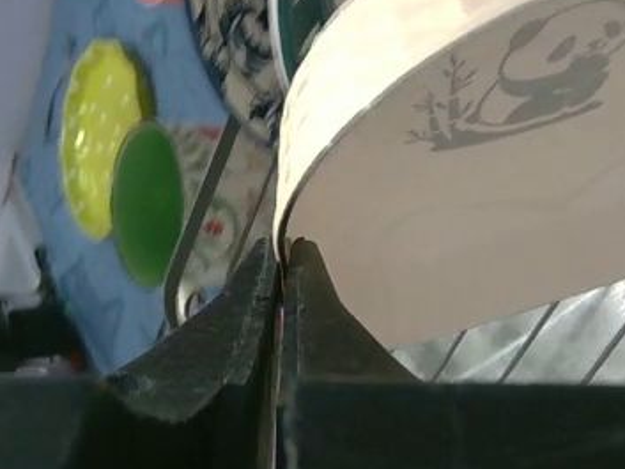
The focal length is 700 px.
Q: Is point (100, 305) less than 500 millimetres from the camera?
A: No.
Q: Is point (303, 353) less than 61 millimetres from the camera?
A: No.
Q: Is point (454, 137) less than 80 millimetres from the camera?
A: No.
